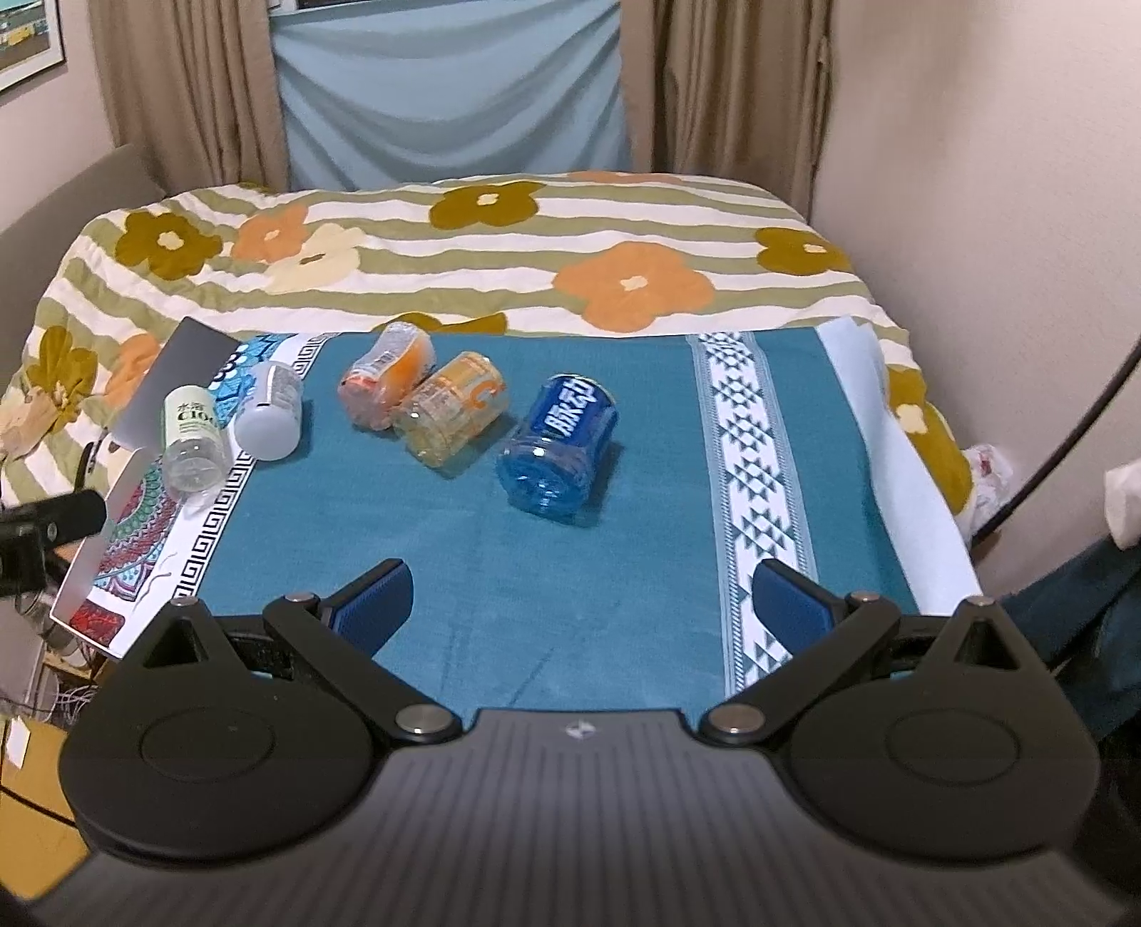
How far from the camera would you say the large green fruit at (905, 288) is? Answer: I can't find the large green fruit in this picture.
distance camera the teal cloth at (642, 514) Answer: It's about 14.6 in away.
